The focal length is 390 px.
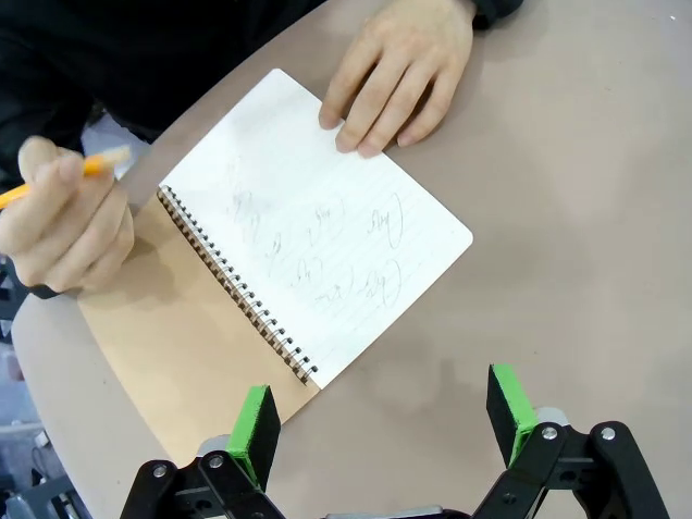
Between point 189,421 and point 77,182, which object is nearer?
point 77,182

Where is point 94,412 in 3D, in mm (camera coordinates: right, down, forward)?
(-234, 141, 293)

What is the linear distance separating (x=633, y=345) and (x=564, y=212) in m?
0.103

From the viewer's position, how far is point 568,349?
0.220 m

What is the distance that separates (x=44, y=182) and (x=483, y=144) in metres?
0.267

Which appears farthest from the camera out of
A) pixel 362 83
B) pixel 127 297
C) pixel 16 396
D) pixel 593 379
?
pixel 16 396

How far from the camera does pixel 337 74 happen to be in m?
0.250

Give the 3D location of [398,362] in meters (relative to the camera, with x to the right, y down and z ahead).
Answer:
(0.034, 0.066, 0.243)

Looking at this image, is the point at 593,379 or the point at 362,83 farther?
the point at 362,83

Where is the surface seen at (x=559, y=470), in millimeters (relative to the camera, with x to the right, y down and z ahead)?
(57, 56, 83)

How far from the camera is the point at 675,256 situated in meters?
0.209

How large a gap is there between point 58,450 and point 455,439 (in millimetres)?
391

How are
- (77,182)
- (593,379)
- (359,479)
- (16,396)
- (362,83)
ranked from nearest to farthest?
(77,182)
(593,379)
(359,479)
(362,83)
(16,396)

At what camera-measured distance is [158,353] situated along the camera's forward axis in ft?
0.926

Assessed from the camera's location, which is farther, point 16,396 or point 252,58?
point 16,396

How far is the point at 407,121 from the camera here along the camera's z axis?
262 millimetres

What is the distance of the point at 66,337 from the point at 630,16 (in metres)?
0.613

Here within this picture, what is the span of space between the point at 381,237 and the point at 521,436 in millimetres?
176

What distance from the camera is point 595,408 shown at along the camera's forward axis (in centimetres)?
20.9

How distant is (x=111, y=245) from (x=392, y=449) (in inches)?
8.52

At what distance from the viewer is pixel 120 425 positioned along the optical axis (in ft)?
0.933

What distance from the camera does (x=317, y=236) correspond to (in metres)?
0.266

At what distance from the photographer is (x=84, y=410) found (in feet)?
0.972
